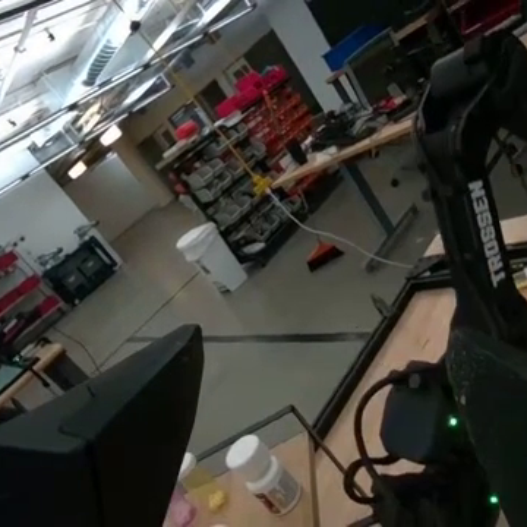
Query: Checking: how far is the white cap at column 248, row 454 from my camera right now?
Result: I'd say 39.0 cm.
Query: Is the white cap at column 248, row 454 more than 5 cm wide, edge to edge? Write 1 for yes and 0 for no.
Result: 0
